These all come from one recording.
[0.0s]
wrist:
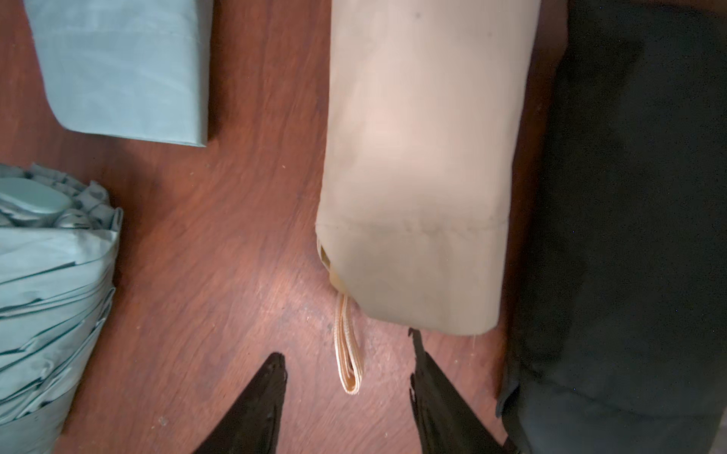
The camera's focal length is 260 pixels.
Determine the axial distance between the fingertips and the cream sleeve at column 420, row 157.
2.1 centimeters
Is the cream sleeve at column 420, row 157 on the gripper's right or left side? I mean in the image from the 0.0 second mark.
Right
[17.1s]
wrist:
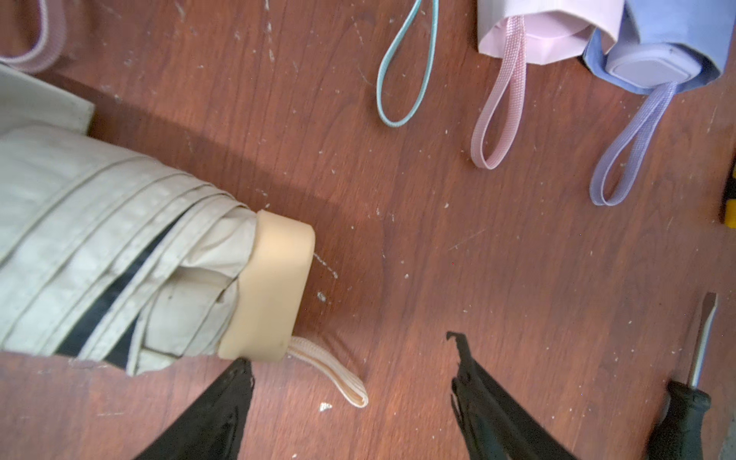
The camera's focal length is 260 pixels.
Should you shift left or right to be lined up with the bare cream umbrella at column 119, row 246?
Left
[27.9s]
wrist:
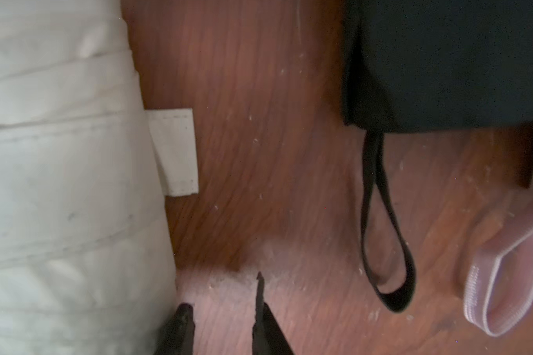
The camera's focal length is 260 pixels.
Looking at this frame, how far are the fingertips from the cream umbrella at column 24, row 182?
7.6 centimeters
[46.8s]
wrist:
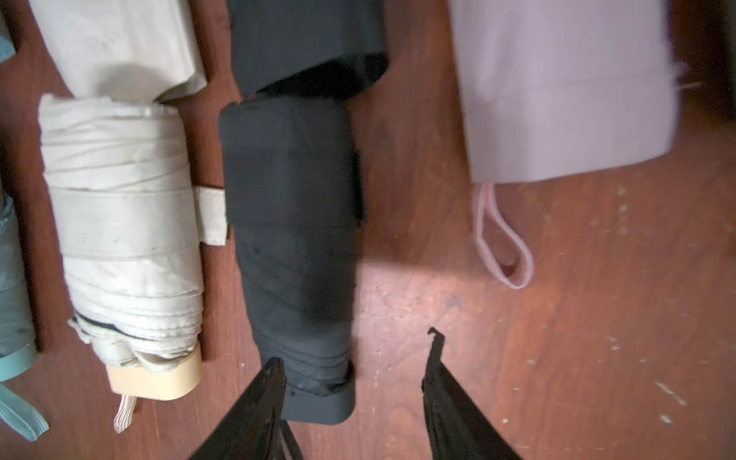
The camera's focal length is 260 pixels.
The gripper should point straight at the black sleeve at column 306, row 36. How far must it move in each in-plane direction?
2.0 centimeters left; 10.4 centimeters up
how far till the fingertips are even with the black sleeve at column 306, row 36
4.8 centimeters
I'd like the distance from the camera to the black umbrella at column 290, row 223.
10.9 centimeters
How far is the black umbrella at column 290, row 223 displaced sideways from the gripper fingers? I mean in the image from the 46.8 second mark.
3.0 centimeters left
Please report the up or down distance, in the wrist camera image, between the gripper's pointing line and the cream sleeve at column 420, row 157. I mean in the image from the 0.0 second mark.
6.9 centimeters up
